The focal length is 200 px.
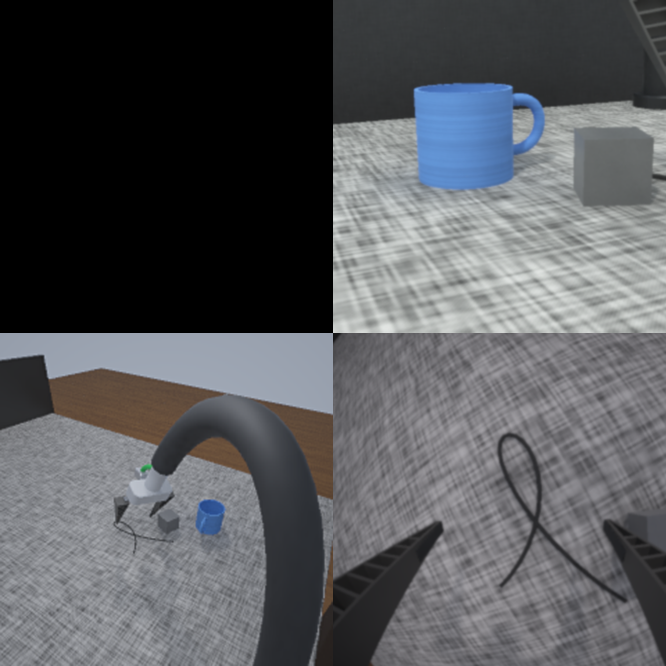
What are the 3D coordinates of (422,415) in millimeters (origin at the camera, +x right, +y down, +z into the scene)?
(-100, -102, 227)

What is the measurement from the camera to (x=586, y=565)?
0.528ft

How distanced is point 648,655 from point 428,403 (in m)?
0.398

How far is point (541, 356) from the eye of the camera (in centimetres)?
17.7

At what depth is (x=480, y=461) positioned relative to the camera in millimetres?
197

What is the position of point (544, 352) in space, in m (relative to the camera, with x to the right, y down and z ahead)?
(0.042, -0.162, 0.176)

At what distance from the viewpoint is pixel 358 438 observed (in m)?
0.282

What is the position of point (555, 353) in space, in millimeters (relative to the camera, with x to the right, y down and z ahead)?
(54, -159, 172)

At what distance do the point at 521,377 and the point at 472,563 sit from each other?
0.653 ft

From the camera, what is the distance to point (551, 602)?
171mm

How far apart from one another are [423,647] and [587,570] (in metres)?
0.260

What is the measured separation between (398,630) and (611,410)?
406 millimetres

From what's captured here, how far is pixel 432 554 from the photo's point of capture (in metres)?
0.217

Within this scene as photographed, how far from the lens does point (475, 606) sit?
199mm

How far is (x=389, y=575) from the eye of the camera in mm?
75

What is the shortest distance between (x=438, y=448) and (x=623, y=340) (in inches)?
9.77

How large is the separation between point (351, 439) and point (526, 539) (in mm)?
352

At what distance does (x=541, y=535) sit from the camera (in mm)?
175
